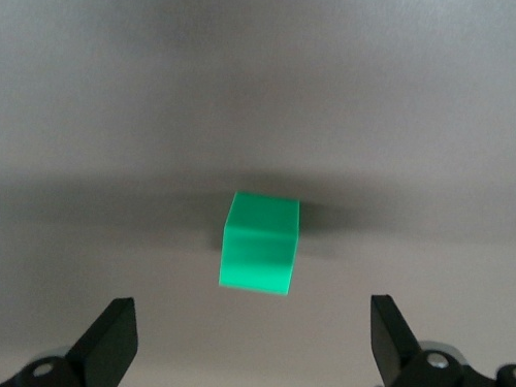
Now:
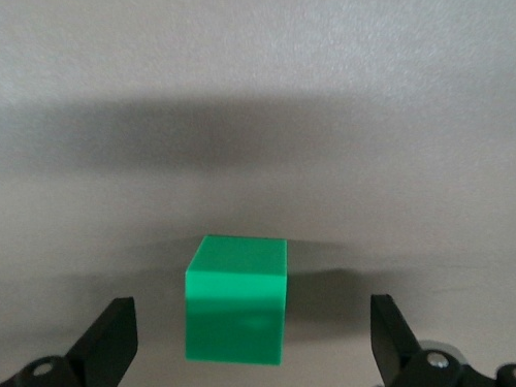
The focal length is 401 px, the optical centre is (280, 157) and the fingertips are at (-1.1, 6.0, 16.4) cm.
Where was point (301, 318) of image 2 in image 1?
[308, 238]
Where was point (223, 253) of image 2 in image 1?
[250, 213]
